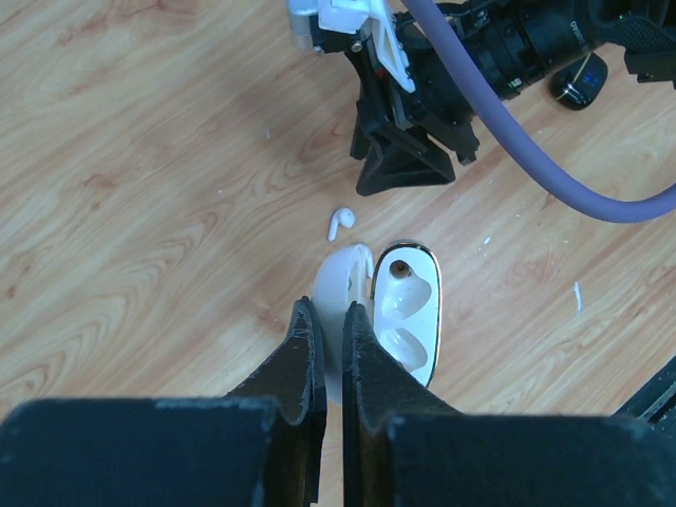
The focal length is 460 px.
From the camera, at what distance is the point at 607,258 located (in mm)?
437

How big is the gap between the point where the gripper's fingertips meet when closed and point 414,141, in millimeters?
160

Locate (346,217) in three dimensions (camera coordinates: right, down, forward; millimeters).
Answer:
(8, -31, 397)

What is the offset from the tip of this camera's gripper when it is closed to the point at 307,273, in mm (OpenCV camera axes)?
(-26, -2, 252)

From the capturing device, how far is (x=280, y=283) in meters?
0.399

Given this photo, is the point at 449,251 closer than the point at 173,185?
No

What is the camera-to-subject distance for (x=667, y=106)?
0.446 metres

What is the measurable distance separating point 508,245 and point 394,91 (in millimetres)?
231

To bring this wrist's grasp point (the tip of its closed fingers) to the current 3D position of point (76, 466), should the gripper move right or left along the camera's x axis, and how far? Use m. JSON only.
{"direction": "left", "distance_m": 0.017}

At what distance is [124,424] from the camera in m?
0.033

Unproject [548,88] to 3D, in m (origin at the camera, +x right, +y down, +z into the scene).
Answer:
(0.200, -0.157, 0.431)

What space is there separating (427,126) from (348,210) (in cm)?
14.3

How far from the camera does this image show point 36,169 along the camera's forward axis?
1.229 feet

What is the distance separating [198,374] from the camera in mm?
389

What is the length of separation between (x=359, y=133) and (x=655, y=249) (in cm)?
32.4

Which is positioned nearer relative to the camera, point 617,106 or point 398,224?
point 398,224

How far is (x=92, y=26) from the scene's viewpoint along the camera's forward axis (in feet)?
1.250

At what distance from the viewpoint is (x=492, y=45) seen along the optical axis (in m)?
0.244

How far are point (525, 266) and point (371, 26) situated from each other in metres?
0.287

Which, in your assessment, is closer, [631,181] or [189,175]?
[189,175]

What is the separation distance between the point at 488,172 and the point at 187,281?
287 millimetres

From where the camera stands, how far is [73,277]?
0.378 meters

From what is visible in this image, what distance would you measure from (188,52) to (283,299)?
22.7cm

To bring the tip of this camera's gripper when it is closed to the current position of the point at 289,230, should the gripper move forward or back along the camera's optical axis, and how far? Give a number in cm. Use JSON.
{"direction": "forward", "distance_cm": 25.1}

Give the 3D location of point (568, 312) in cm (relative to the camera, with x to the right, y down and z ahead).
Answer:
(22.0, 5.6, 43.2)
